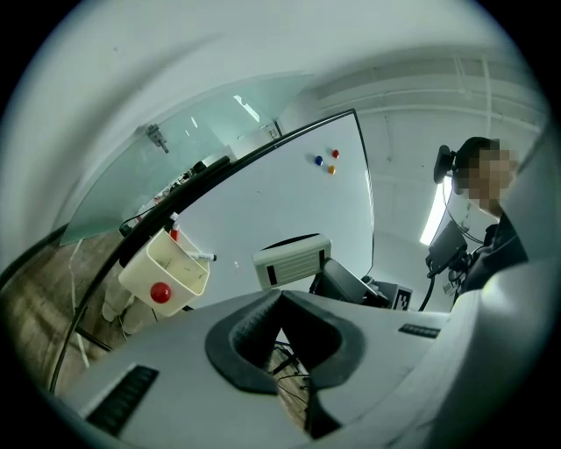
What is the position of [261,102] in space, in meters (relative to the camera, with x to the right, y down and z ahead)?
(-0.178, -1.157, 0.978)

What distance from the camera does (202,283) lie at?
8.20 inches

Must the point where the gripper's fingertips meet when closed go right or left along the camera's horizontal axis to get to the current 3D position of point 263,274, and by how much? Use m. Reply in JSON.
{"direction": "left", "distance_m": 0.030}

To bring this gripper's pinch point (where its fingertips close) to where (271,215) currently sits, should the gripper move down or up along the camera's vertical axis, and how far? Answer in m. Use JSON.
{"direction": "up", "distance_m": 0.077}

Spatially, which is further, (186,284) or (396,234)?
(396,234)

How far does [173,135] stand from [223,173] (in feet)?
2.752

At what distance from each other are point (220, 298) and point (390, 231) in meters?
3.622

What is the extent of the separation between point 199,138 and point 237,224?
1061mm

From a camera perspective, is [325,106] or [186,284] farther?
[325,106]

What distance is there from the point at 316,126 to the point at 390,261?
3.496 m

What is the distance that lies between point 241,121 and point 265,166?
48.71 inches

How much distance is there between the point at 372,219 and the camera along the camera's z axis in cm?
71.8

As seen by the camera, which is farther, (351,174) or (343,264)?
(343,264)

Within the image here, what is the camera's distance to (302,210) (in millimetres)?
387

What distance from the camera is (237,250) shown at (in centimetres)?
30.5

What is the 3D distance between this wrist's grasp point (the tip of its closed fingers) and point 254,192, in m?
0.235

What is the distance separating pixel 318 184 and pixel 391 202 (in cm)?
281.8

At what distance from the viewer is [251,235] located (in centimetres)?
31.6

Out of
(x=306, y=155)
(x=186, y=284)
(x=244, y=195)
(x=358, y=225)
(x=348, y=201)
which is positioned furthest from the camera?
(x=358, y=225)

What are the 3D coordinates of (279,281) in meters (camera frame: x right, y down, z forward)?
(-0.002, 0.078, 0.172)

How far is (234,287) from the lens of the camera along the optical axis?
1.065ft

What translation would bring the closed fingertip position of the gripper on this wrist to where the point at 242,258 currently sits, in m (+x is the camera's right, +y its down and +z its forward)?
(-0.103, 0.030, 0.208)

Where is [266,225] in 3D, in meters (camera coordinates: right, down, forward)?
(-0.035, 0.003, 0.334)

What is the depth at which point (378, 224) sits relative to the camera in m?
2.828

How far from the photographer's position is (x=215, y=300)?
0.991 ft

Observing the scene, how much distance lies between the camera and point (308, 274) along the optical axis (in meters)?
0.179

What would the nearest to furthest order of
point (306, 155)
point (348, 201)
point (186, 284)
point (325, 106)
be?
point (186, 284), point (306, 155), point (348, 201), point (325, 106)
